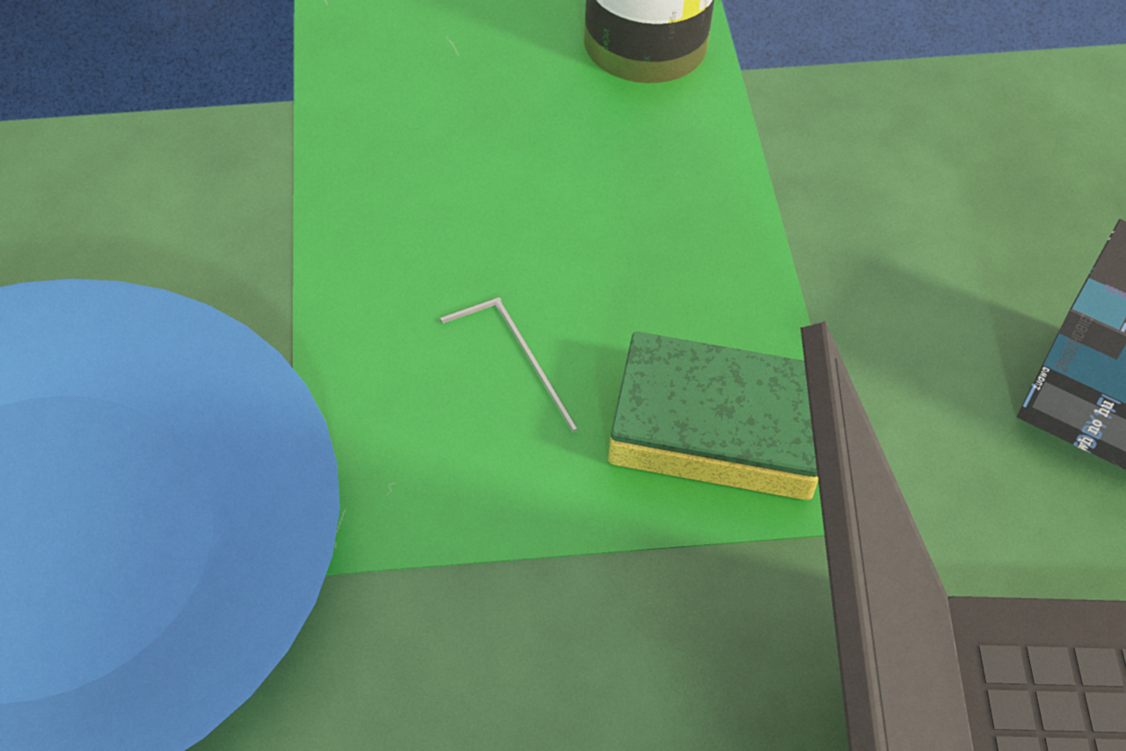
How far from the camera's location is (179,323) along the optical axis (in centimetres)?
64.3

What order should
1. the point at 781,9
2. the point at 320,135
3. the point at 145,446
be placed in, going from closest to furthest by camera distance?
the point at 145,446, the point at 320,135, the point at 781,9

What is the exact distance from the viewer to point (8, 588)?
1.886ft

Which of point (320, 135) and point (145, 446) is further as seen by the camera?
point (320, 135)

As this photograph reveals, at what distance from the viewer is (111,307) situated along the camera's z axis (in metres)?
0.647

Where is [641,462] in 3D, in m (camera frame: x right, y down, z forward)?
(0.034, 0.038, 0.618)

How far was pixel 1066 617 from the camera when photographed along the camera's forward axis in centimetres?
57.5

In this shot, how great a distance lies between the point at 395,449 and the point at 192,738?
0.157 m

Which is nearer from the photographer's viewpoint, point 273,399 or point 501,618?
point 501,618

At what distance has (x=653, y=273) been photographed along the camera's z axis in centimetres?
69.4

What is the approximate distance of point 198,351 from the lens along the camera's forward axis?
0.637m

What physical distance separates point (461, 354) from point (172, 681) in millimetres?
198

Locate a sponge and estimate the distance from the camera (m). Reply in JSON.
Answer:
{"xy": [715, 416], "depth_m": 0.613}

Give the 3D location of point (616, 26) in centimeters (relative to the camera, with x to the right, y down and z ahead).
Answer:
(2.8, -18.4, 75.3)

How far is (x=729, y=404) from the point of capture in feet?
2.023

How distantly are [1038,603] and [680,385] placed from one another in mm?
172

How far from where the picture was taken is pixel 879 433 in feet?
2.105

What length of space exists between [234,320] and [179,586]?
12.7cm
